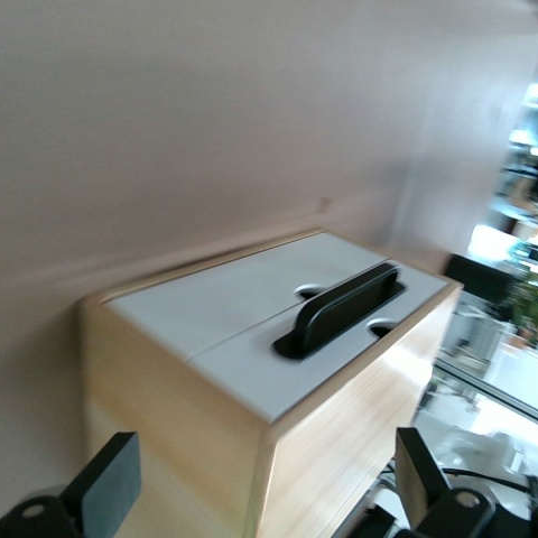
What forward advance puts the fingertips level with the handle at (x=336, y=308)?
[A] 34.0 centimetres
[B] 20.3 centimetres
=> [B]
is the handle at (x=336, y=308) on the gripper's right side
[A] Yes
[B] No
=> [A]
